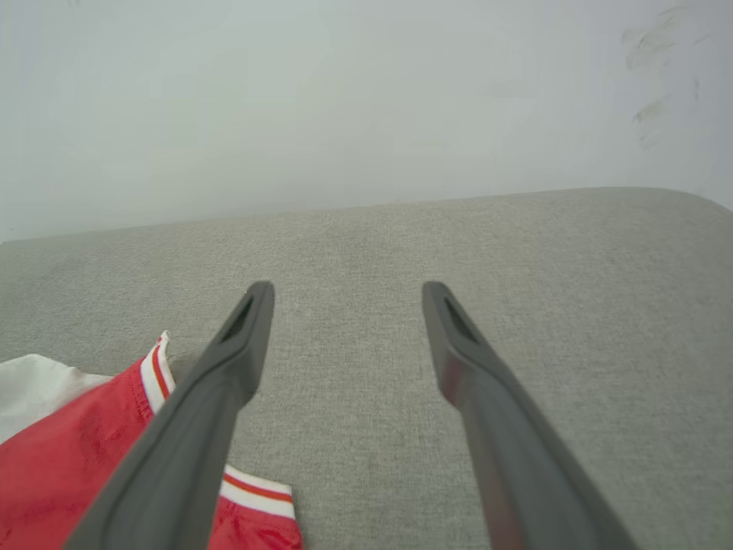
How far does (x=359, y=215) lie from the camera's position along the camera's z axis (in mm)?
419

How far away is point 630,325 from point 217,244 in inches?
14.44

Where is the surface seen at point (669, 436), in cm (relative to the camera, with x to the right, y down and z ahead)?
(15.8, 8.4, 19.9)

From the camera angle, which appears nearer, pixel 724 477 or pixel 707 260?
pixel 724 477

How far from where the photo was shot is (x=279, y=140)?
56.0 centimetres

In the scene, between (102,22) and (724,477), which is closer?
(724,477)

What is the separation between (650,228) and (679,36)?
1.047 ft

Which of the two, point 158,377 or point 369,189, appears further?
point 369,189

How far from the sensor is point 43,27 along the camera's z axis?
0.462m

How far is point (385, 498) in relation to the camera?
0.185 m

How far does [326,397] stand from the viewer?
22.8 centimetres

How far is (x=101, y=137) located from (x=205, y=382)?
67.0cm

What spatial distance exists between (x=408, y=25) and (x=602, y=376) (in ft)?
1.486

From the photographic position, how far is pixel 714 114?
526 mm

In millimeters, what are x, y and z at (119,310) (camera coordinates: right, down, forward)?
(-217, 31, 311)

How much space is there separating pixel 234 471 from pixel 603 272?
0.296 m

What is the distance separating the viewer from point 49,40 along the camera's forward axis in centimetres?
47.2

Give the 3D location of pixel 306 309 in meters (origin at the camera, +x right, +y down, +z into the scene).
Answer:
(-0.047, 0.027, 0.289)

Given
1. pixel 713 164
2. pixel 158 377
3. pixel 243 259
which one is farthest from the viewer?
pixel 713 164

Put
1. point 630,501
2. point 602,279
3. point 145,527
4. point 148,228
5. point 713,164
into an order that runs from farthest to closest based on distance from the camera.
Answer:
1. point 713,164
2. point 148,228
3. point 602,279
4. point 630,501
5. point 145,527

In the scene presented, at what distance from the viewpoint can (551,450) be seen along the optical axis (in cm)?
6.7

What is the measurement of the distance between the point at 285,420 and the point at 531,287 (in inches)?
7.95

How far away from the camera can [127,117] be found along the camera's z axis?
53.9 cm
